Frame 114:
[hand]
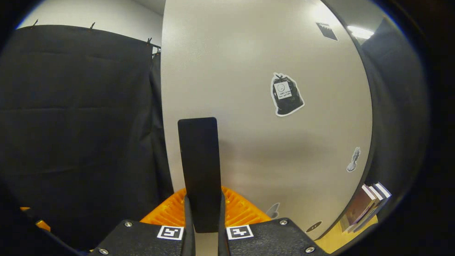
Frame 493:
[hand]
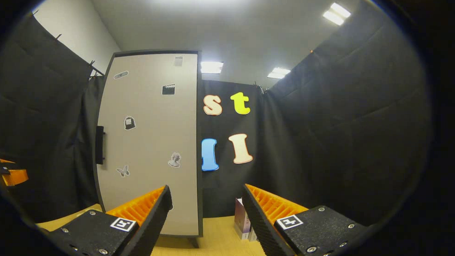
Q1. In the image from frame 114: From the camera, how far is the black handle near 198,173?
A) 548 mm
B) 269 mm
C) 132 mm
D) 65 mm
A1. C)

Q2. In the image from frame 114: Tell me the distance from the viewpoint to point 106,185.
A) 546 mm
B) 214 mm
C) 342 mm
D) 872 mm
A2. A)

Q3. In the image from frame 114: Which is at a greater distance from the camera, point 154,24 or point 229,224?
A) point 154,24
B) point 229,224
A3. A)

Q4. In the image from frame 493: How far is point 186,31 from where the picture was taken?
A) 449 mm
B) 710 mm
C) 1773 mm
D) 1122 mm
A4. C)

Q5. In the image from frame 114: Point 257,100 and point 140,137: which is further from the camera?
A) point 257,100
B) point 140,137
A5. B)

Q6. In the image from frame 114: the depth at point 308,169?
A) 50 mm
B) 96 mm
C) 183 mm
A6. C)

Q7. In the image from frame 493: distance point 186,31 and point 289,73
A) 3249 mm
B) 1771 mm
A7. B)

